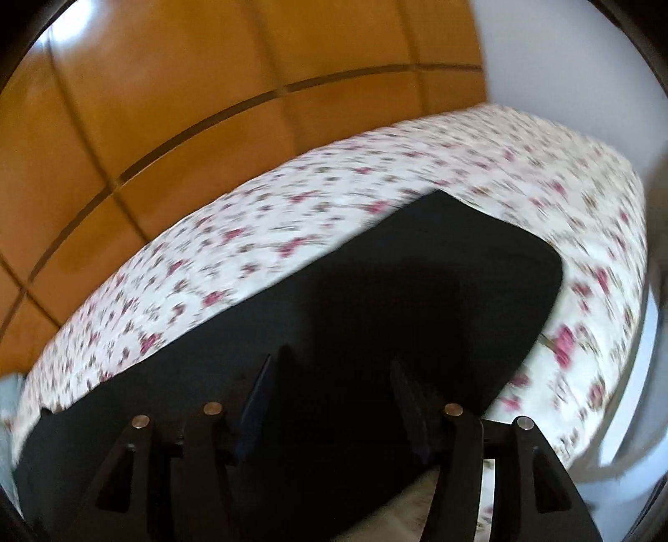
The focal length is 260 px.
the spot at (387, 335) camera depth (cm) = 14.6
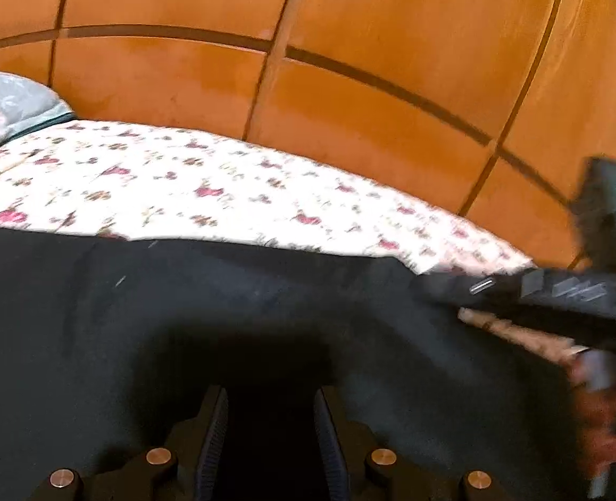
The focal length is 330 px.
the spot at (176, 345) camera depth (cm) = 12.7
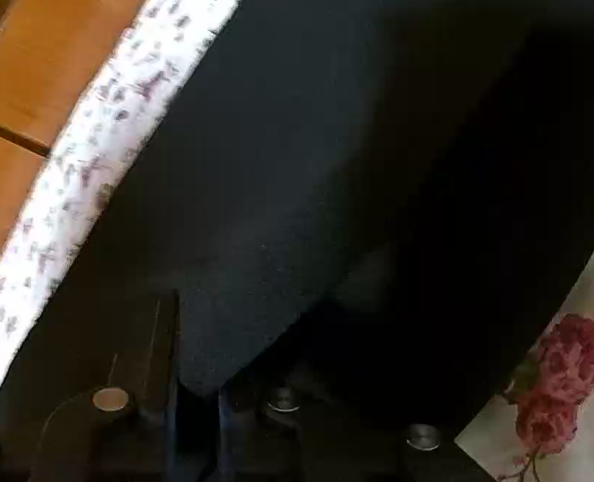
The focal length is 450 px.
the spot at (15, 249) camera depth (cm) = 47.3
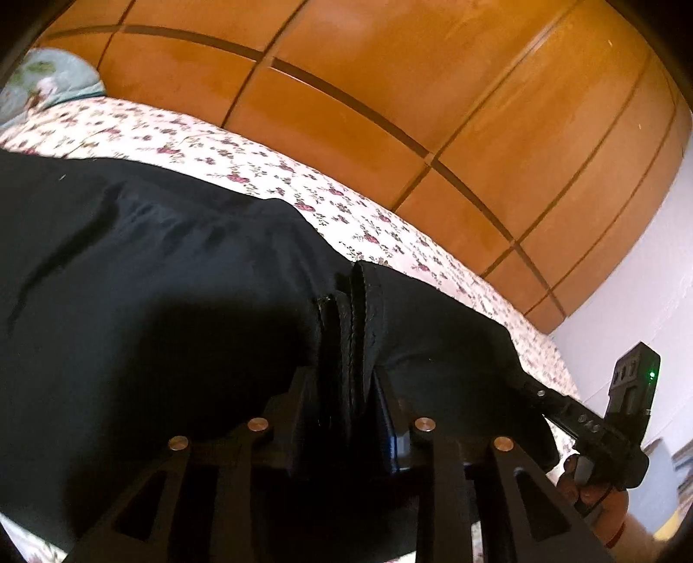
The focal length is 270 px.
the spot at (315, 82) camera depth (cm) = 35.8
